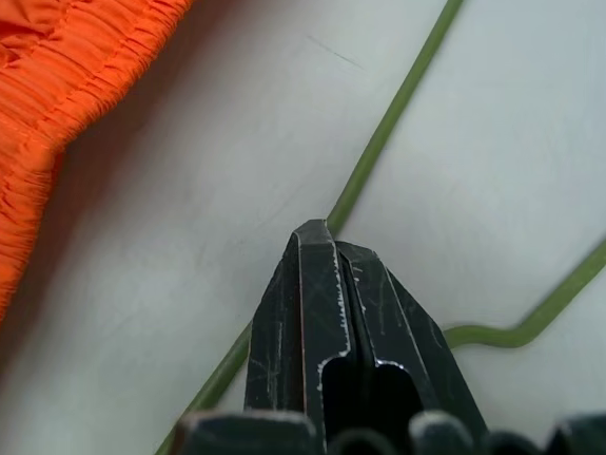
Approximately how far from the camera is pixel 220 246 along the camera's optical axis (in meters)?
0.109

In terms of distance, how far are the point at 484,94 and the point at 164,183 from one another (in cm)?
9.4

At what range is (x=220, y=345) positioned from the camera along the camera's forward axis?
0.103 metres

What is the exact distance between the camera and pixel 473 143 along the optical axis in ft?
0.382

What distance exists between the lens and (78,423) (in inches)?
3.82

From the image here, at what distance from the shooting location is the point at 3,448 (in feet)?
0.327

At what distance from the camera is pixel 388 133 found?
0.117 meters

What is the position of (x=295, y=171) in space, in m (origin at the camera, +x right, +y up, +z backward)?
(-0.002, 0.015, -0.113)

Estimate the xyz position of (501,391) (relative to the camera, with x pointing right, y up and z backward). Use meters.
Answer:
(0.046, -0.038, -0.096)

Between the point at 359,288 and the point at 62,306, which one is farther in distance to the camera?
the point at 62,306

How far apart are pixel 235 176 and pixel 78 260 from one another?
4.6cm

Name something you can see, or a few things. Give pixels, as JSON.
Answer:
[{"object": "wire hanger", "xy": [388, 127]}]

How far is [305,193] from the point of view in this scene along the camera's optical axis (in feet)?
0.365

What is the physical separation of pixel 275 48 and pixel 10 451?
0.414 feet

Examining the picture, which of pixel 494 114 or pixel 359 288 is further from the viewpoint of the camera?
pixel 494 114

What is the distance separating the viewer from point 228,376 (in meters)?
0.101

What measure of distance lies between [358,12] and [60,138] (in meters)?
0.093
